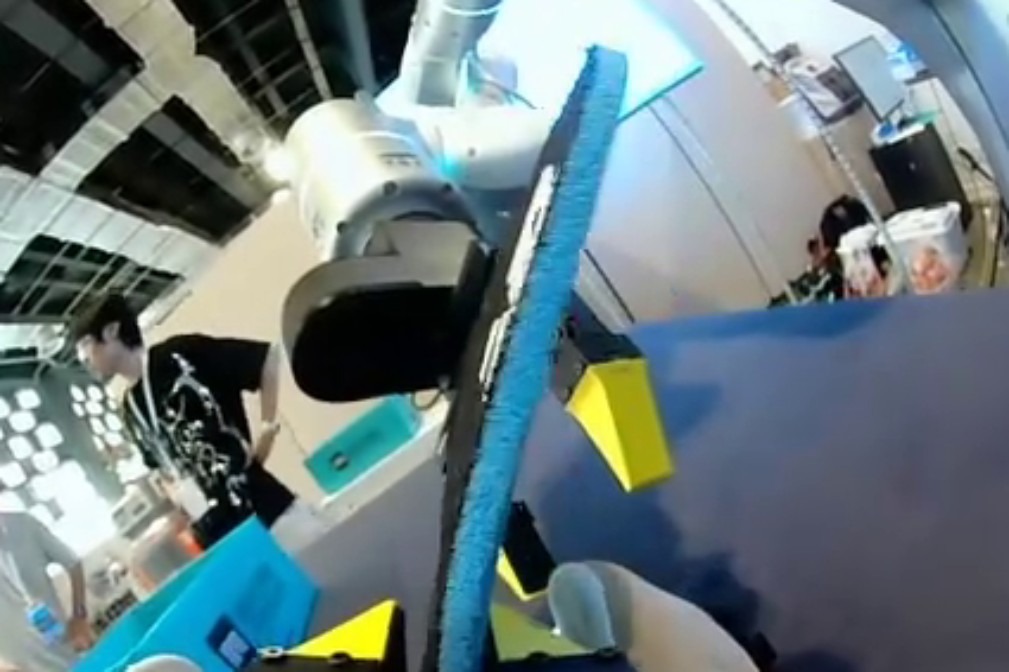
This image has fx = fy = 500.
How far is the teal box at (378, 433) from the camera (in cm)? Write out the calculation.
Actual size ≈ 42.4 cm
Edge pixels: (317, 478), (413, 408)
Size in the image = √((413 − 317)² + (478 − 408)²) = 119 px
Depth = focal length × actual size / size in the image = 500 × 42.4 / 119 = 178.2 cm
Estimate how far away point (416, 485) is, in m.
0.842
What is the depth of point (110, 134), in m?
3.485
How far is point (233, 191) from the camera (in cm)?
601.9
